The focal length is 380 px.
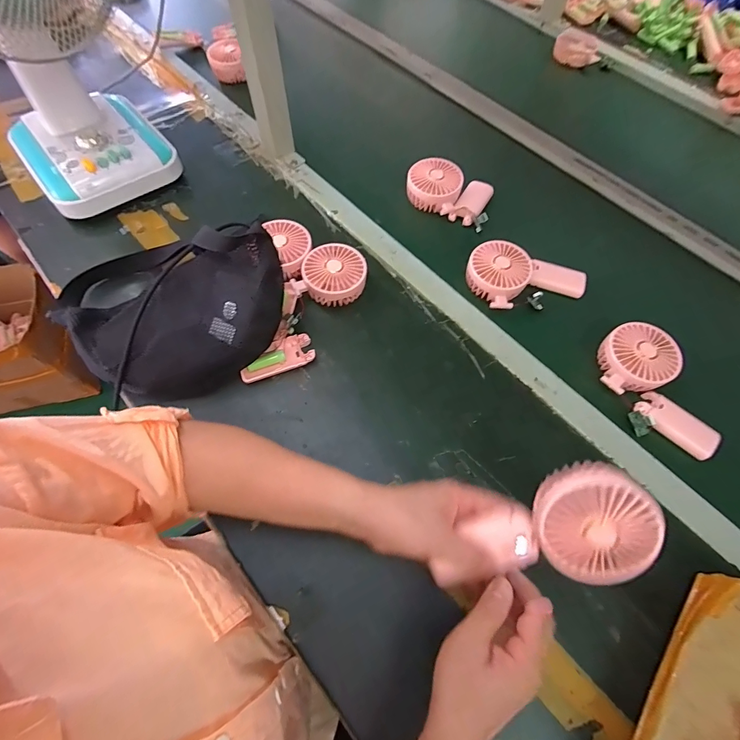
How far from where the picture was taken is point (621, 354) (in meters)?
0.48

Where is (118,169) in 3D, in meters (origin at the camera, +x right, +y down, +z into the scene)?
(-0.383, -0.304, 0.571)

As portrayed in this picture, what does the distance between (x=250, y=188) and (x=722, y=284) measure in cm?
74.0

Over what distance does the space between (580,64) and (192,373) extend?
96.0 cm

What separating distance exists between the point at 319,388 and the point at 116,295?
0.33m

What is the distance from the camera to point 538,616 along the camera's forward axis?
29.5 centimetres

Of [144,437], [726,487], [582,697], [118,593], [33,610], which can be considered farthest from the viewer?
[726,487]

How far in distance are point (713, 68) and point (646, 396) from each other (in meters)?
0.75

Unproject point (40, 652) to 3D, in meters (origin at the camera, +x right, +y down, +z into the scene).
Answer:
(-0.153, 0.132, 0.172)

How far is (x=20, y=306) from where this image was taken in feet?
3.78

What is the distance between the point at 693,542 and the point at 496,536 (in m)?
0.26

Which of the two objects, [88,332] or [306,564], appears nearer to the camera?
[306,564]

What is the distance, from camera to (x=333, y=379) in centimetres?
49.0

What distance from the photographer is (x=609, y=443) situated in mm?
454

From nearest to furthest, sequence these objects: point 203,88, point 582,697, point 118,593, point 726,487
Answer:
point 118,593 → point 582,697 → point 726,487 → point 203,88

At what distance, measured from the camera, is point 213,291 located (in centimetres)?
44.7

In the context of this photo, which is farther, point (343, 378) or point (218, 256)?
point (343, 378)

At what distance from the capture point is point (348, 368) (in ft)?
1.64

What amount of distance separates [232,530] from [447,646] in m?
0.24

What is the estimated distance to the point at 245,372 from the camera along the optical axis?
1.561 ft

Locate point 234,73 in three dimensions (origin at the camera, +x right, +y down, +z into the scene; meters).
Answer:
(-0.265, -0.579, 0.738)

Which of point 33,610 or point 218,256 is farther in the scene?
point 218,256

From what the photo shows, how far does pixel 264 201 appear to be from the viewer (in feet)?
2.06
